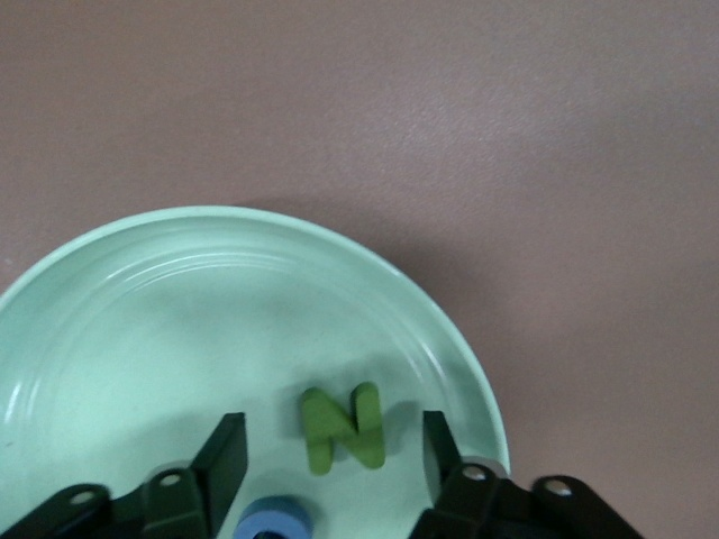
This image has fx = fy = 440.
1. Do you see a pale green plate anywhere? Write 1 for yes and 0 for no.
1
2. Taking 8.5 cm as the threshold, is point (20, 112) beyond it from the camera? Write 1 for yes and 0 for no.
1
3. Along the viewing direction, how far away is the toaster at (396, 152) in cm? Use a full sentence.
I don't see a toaster.
